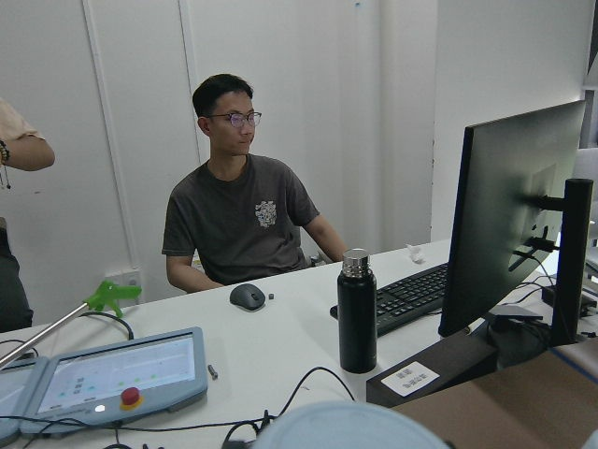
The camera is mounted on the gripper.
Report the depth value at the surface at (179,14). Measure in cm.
206.8 cm
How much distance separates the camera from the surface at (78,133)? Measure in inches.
80.0 in
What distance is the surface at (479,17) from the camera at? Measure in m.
1.863 m
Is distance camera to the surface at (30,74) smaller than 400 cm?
Yes
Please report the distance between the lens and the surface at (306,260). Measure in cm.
176.7 cm
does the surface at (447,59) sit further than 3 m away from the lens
No
